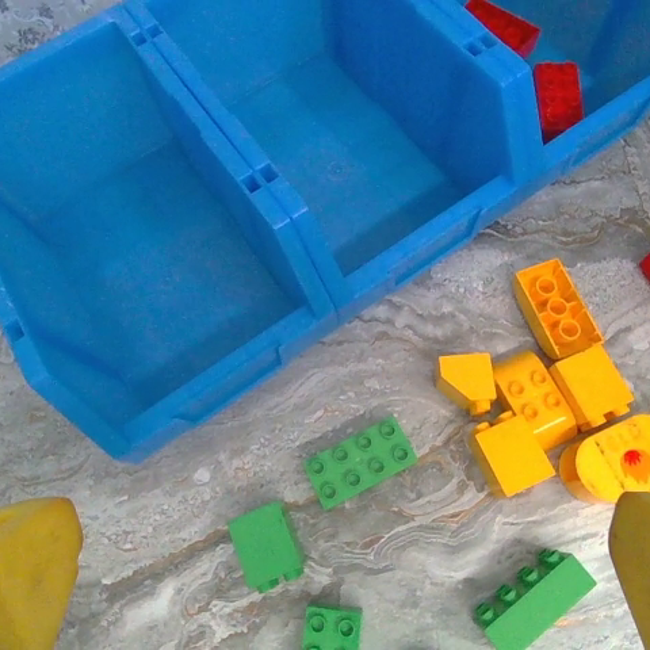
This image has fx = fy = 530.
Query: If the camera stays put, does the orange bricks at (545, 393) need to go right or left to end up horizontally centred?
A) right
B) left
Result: B) left
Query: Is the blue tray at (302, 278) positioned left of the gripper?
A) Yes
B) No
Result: A) Yes
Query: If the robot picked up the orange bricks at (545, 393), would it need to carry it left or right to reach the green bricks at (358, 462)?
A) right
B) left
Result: B) left
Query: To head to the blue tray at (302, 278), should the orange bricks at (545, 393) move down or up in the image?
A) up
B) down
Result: A) up
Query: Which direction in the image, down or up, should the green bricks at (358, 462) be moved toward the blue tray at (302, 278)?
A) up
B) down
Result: A) up
